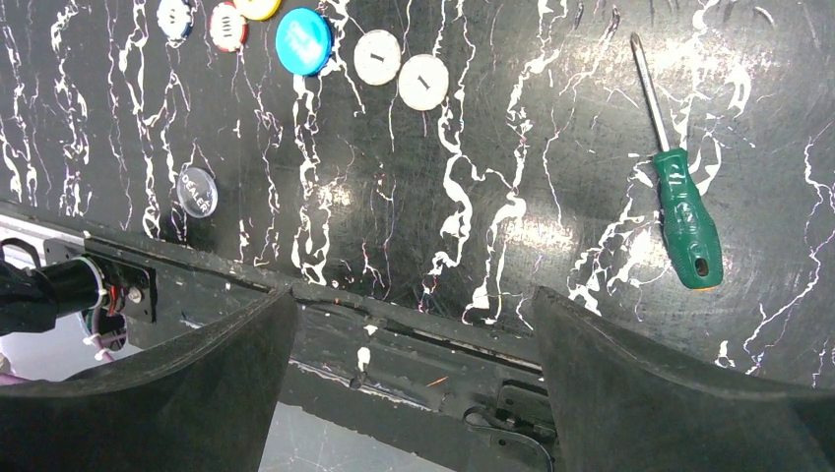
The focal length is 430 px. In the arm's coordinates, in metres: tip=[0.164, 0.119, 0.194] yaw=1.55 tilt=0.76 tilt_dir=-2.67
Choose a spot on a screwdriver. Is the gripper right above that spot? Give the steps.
Screwdriver: at (691, 236)
Going straight down, the gripper lands at: (515, 216)
Error right in the picture ~ 0.109 m
Error up in the picture ~ -0.001 m
Picture right, in the arm's axes = (cos(yaw), sin(yaw)) = (cos(1.55), sin(1.55)) = (0.021, 1.000)
Picture up, in the arm's axes = (-sin(yaw), cos(yaw)) = (-1.000, 0.021)
Move = error right * picture right + error up * picture up = 0.109 * (0.021, 1.000) + (-0.001) * (-1.000, 0.021) = (0.003, 0.109) m
Target = tip + move = (0.164, 0.119) + (0.003, 0.109) = (0.167, 0.228) m
Length of the move = sqrt(0.003**2 + 0.109**2) = 0.109 m
Lined up (within 0.02 m)? 0.109 >= 0.02, so no
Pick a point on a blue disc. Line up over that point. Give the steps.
Blue disc: at (302, 34)
Going straight down, the gripper lands at: (515, 216)
Error right in the picture ~ -0.172 m
Error up in the picture ~ 0.137 m
Picture right, in the arm's axes = (cos(yaw), sin(yaw)) = (cos(1.55), sin(1.55)) = (0.021, 1.000)
Picture up, in the arm's axes = (-sin(yaw), cos(yaw)) = (-1.000, 0.021)
Move = error right * picture right + error up * picture up = -0.172 * (0.021, 1.000) + 0.137 * (-1.000, 0.021) = (-0.141, -0.169) m
Target = tip + move = (0.164, 0.119) + (-0.141, -0.169) = (0.023, -0.050) m
Length of the move = sqrt((-0.141)**2 + (-0.169)**2) = 0.220 m
Lined up to begin with (within 0.02 m)? 0.220 >= 0.02, so no
